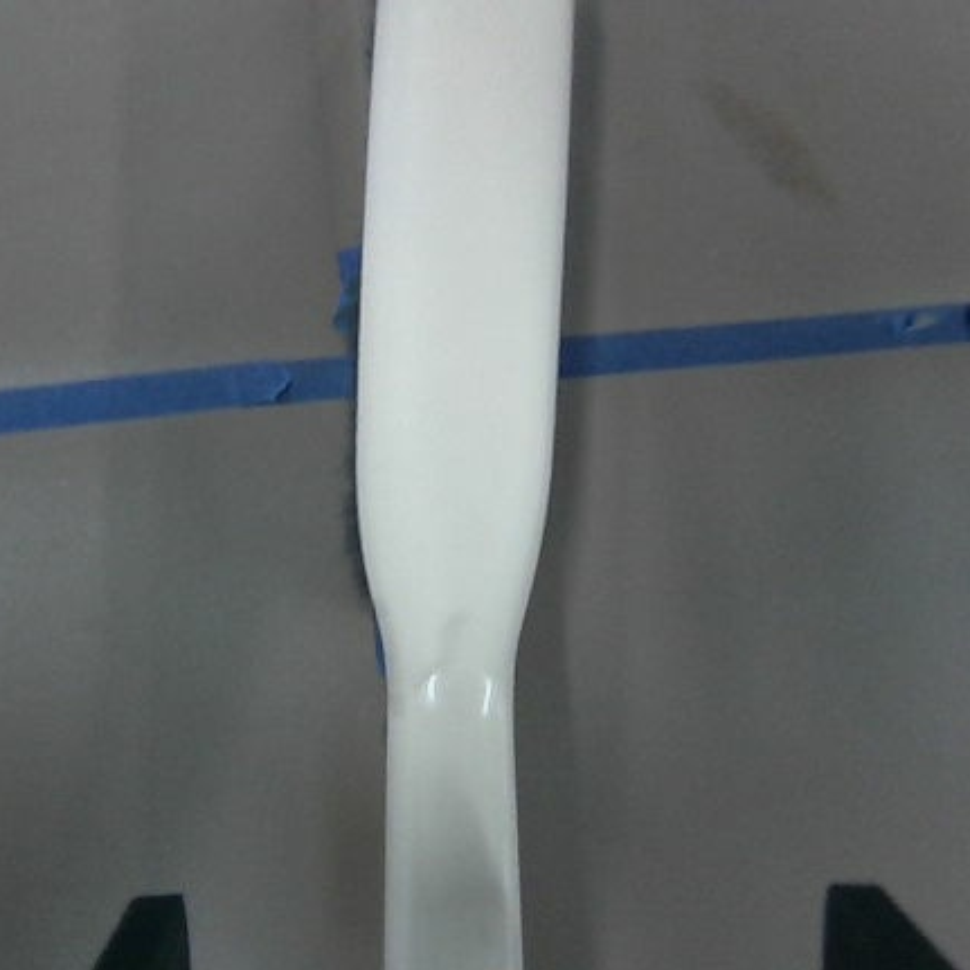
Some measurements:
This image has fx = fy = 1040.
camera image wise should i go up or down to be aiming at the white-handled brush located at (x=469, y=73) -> up
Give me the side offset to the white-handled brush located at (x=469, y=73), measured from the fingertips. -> left 0.3 centimetres
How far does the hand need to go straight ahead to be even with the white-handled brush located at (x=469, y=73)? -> approx. 5.5 centimetres
